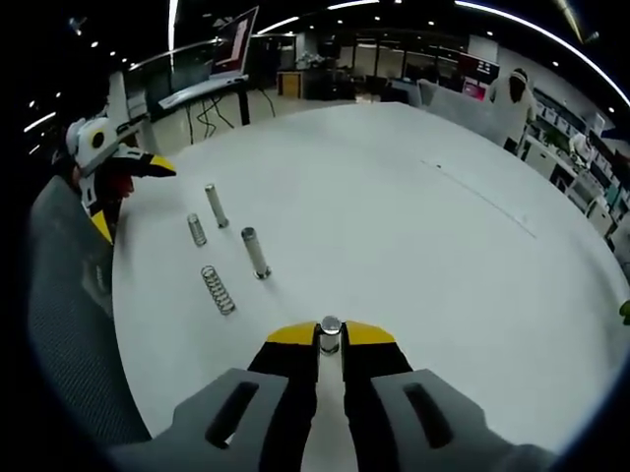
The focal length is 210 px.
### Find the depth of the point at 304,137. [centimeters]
45.1 centimeters.

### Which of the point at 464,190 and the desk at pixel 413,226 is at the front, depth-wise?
The desk at pixel 413,226.

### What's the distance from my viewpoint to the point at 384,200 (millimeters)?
282 millimeters.

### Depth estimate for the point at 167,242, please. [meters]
0.223 meters.

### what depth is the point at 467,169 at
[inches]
15.0 inches.

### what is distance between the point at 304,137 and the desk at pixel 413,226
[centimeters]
33.8 centimeters.

